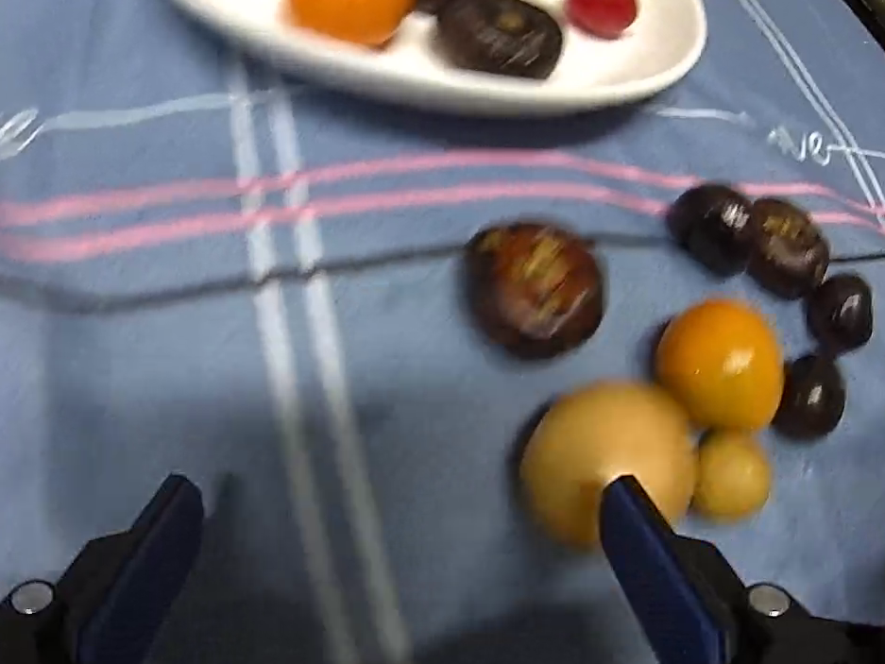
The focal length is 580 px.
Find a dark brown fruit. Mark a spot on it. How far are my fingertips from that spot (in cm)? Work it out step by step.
Where the fingertips would meet: at (396, 474), depth ~ 13.1 cm
Dark brown fruit: at (532, 276), depth ~ 15.2 cm
Ahead = object depth - fingertip depth = 15.2 - 13.1 = 2.1 cm
Right of the fingertips ~ 3.6 cm
Down from the fingertips ~ -4.7 cm
Straight-line distance = sqrt(ahead**2 + right**2 + down**2) = sqrt(2.1**2 + 3.6**2 + (-4.7)**2) = 6.3 cm
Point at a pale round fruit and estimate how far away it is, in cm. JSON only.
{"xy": [611, 430], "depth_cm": 13.0}
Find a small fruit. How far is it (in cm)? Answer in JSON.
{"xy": [600, 3], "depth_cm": 20.8}
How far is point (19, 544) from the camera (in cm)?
11.2
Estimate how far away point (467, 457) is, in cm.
14.9
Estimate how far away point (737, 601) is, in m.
0.070
